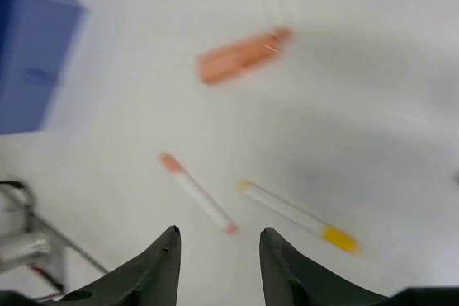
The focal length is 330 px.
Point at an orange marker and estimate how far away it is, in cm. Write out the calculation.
Position in the image: (224, 63)
Endpoints: (199, 73), (291, 37)
Size in pixels = √((291 − 199)² + (73 − 37)²) = 99 px
Actual size ≈ 9.4 cm
Distance from the camera = focal length × actual size / size in pixels = 330 × 9.4 / 99 = 31.3 cm
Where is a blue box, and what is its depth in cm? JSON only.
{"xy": [21, 25], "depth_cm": 37.2}
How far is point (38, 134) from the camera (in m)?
0.536
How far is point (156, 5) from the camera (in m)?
0.342
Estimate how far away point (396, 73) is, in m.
0.235
